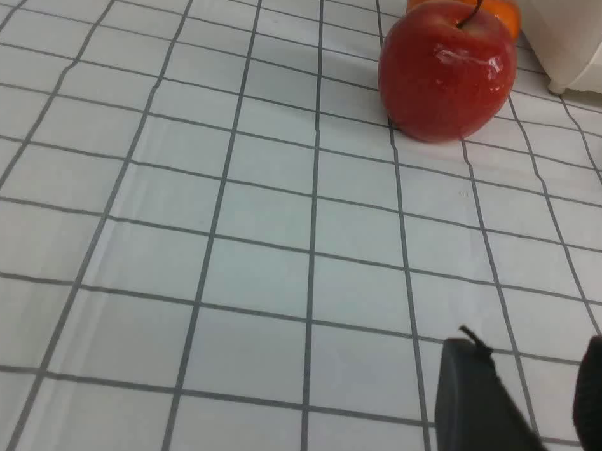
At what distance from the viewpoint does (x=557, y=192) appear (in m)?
0.336

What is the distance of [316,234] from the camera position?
26.1 centimetres

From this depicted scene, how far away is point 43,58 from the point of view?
29.9 centimetres

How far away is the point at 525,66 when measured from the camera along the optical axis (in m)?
0.444

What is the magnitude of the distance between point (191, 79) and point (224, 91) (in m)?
0.019

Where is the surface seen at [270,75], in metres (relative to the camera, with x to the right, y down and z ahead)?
(-0.018, -0.089, 0.343)

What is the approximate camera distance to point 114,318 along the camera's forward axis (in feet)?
0.677

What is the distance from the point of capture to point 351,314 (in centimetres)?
23.5

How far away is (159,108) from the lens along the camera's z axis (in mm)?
295

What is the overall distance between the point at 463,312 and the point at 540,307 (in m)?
0.043

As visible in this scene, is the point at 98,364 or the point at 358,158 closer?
the point at 98,364

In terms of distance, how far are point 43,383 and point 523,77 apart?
1.262 feet

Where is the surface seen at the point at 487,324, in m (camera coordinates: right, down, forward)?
(0.082, 0.044, 0.250)

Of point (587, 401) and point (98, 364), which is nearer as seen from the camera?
point (587, 401)

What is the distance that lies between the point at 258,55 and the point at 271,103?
49mm

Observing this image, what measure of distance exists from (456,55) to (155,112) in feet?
0.520

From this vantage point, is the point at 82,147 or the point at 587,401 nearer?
the point at 587,401

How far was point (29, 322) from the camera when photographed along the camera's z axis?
19.8cm

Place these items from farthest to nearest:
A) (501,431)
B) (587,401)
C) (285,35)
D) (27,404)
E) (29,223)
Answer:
(285,35) > (29,223) > (27,404) > (587,401) > (501,431)

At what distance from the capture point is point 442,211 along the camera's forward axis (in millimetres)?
296

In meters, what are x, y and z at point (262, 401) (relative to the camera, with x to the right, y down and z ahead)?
(-0.013, 0.061, 0.199)

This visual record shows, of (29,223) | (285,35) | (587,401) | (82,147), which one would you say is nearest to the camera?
(587,401)

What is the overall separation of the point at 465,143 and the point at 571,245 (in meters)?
0.085
